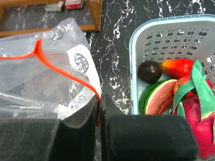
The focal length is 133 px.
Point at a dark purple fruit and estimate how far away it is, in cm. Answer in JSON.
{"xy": [150, 71], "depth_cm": 34.9}
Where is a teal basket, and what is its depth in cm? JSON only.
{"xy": [134, 43], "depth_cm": 25.9}
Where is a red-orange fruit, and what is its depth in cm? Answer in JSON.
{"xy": [177, 67], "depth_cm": 34.1}
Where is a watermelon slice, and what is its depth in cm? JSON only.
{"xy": [157, 97], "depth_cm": 32.9}
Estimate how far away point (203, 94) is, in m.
0.209
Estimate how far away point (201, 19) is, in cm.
25.2
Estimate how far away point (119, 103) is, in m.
0.397
